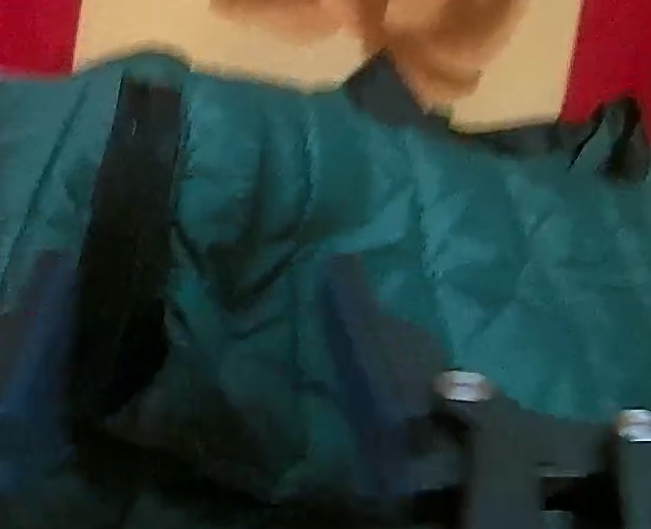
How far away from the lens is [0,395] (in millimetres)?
73

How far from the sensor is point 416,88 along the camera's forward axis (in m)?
0.304

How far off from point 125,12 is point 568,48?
23.7 cm

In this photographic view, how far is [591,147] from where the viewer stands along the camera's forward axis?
31.3 centimetres

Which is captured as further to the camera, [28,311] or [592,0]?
[592,0]

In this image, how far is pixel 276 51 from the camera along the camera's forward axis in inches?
11.14

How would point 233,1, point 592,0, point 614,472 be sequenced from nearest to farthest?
1. point 614,472
2. point 233,1
3. point 592,0

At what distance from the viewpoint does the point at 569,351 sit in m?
0.226

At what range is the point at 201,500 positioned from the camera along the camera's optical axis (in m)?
0.164

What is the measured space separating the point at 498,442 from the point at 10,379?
0.215ft

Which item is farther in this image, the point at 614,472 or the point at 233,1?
the point at 233,1

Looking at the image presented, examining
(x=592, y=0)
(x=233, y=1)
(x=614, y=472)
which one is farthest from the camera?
(x=592, y=0)

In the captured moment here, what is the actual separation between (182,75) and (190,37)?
4.2cm

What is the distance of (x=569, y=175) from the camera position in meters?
0.299

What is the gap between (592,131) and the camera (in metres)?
0.317

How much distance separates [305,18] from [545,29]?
0.133m

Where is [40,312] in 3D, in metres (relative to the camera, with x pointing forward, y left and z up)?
(0.091, 0.045, -0.009)

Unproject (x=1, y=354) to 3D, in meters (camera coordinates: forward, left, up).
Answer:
(0.081, 0.046, -0.015)

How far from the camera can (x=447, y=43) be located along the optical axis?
29.7cm

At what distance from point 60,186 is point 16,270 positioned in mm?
32

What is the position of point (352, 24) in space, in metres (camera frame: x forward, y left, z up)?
(0.284, -0.015, 0.115)

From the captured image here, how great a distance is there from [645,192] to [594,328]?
12.0 centimetres
